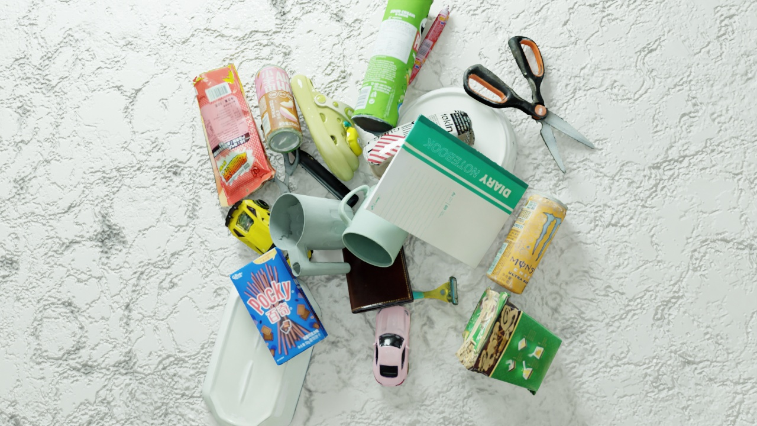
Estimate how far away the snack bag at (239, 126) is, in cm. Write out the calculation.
Edge pixels: (209, 70), (247, 196)
Actual span ≈ 21.4 cm
Span in the image = √((247 − 209)² + (196 − 70)²) = 132 px
Focal length ≈ 540 px
Distance = focal length × actual span ÷ span in the image = 540 × 21.4 ÷ 132 = 87.5 cm
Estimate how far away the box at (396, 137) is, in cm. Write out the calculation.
Edge pixels: (365, 159), (471, 122)
Actual span ≈ 16.5 cm
Span in the image = √((471 − 365)² + (159 − 122)²) = 112 px
Distance = focal length × actual span ÷ span in the image = 540 × 16.5 ÷ 112 = 79.6 cm
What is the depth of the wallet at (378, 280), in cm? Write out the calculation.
Edge pixels: (345, 248), (356, 313)
Actual span ≈ 10.1 cm
Span in the image = √((356 − 345)² + (313 − 248)²) = 66 px
Distance = focal length × actual span ÷ span in the image = 540 × 10.1 ÷ 66 = 82.6 cm
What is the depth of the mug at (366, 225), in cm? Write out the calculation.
Edge pixels: (346, 194), (392, 265)
Actual span ≈ 12.4 cm
Span in the image = √((392 − 346)² + (265 − 194)²) = 85 px
Distance = focal length × actual span ÷ span in the image = 540 × 12.4 ÷ 85 = 78.8 cm
